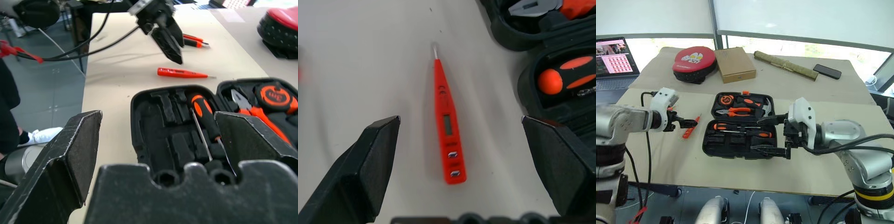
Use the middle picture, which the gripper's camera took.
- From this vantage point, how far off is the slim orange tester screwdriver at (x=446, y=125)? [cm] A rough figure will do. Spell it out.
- fifteen centimetres
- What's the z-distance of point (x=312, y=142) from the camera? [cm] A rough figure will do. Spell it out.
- fifteen centimetres
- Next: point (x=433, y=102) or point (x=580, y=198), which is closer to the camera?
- point (x=580, y=198)
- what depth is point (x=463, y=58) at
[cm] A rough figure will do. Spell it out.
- seventeen centimetres
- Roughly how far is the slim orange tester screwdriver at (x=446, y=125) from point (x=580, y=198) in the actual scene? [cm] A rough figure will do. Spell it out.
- ten centimetres
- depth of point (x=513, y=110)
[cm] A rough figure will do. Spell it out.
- sixteen centimetres
